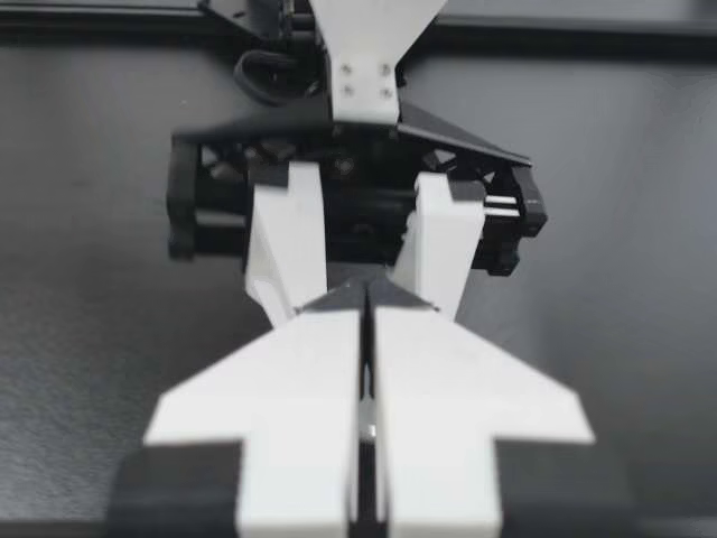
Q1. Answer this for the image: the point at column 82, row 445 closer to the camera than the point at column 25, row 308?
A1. Yes.

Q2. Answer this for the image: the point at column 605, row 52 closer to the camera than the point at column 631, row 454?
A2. No.

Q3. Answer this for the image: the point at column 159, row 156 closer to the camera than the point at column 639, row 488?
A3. No.

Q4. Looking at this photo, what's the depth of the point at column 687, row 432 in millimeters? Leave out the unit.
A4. 337

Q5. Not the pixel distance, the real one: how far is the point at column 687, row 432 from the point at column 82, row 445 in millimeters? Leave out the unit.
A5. 279

